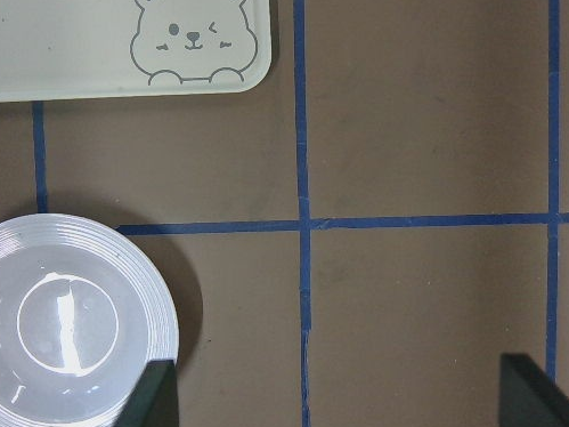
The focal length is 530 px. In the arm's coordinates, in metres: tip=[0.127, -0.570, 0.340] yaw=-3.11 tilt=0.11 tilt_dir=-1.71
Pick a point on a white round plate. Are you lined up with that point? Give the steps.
White round plate: pixel (54, 311)
Spot straight below the gripper: (303, 235)
Offset right in the picture ≈ -0.238 m
Offset up in the picture ≈ -0.065 m
Picture right, in the arm's axes = (cos(yaw), sin(yaw)) = (cos(-3.11), sin(-3.11)) = (-1.000, -0.032)
Picture up, in the arm's axes = (-sin(yaw), cos(yaw)) = (0.032, -1.000)
Move = offset right * picture right + offset up * picture up = -0.238 * (-1.000, -0.032) + (-0.065) * (0.032, -1.000) = (0.236, 0.073) m
New position = tip + move = (0.127, -0.570) + (0.236, 0.073) = (0.363, -0.497) m
Length of the move = sqrt(0.236^2 + 0.073^2) = 0.247 m
Lined up (within 0.02 m)? 0.247 >= 0.02, so no
